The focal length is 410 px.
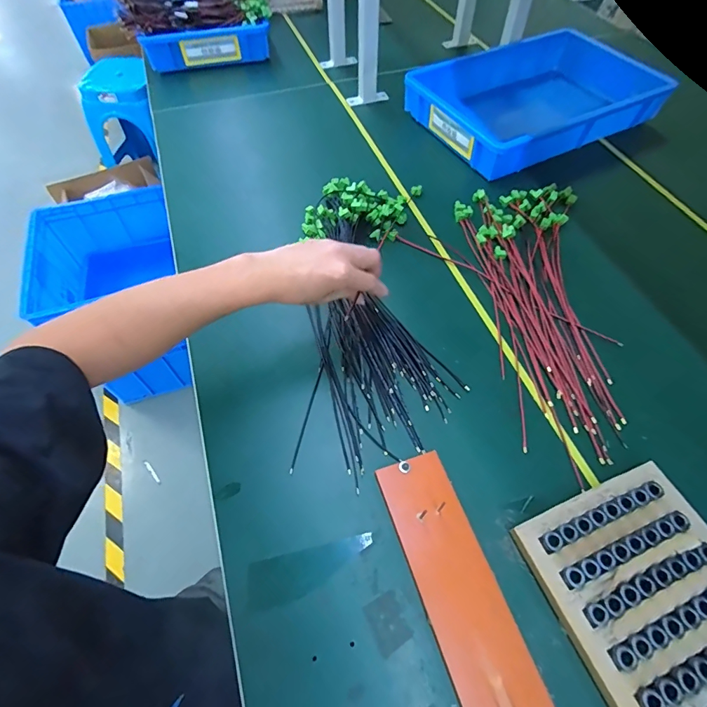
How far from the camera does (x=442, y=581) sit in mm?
381

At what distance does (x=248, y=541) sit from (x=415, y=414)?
224mm

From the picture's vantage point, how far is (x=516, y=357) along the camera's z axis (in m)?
0.516

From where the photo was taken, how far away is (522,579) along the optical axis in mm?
387

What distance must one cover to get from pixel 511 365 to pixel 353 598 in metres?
0.320

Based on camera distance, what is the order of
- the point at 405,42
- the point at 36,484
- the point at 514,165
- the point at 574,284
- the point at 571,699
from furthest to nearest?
1. the point at 405,42
2. the point at 514,165
3. the point at 574,284
4. the point at 571,699
5. the point at 36,484

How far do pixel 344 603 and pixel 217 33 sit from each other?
3.607 ft

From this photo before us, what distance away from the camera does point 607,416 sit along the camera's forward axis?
47.5 cm

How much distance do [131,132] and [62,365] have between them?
1.741 meters

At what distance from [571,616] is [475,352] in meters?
0.287

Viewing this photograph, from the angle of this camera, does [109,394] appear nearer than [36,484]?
No

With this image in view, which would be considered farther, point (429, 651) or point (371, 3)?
point (371, 3)

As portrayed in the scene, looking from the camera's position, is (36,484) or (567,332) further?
(567,332)

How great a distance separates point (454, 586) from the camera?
0.378m

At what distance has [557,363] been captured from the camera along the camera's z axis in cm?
51.2

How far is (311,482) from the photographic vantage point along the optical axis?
439mm

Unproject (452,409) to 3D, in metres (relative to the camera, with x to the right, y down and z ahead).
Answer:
(0.118, 0.067, 0.484)

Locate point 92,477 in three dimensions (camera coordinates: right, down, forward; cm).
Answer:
(-23.5, 11.2, 36.7)

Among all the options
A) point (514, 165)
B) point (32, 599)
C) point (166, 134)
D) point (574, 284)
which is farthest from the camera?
point (166, 134)

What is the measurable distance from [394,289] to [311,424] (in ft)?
0.744

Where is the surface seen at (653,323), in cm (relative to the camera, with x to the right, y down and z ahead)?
(43.1, -4.3, 58.8)

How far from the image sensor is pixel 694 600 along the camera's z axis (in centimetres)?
35.2

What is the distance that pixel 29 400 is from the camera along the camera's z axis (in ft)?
0.986
